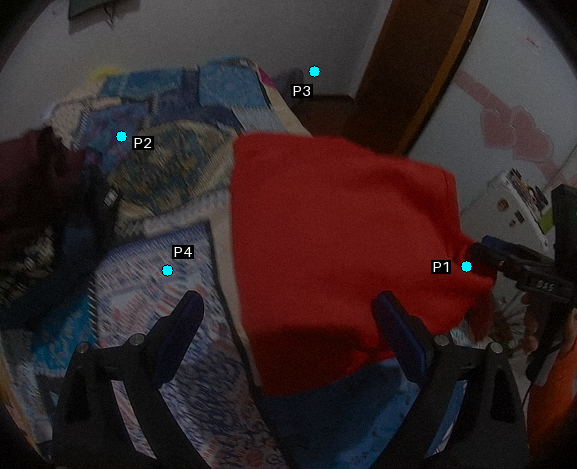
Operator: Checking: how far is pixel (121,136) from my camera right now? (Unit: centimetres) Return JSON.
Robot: {"estimate_cm": 27.9}
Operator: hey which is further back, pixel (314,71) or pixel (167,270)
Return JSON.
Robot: {"estimate": "pixel (314,71)"}
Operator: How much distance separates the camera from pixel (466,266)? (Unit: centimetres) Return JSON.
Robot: {"estimate_cm": 16.9}
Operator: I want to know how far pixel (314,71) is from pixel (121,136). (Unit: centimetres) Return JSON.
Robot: {"estimate_cm": 171.4}
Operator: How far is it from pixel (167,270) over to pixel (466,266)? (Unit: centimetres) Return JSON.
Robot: {"estimate_cm": 31.8}
